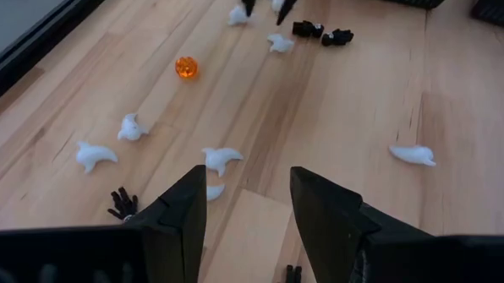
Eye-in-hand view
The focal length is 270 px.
[request] For the gripper to line itself up with the white ghost at (416, 155), does it need to move left or right?
[reply] right
[request] From the white ghost at (416, 155), which vertical direction in the image leads to the orange ball at (185, 63)? Say up or down.
[reply] up
[request] The orange ball at (185, 63): which way does the white ghost at (416, 155) have to move to get there, right or left?
[reply] left
[request] Would the fingertips end up beyond the white ghost at (416, 155) if the gripper moved forward exactly 6cm?
[reply] No.
[request] If the gripper travels 40cm the way it's pointing, do its fingertips pass the point level with the orange ball at (185, 63)?
[reply] Yes.
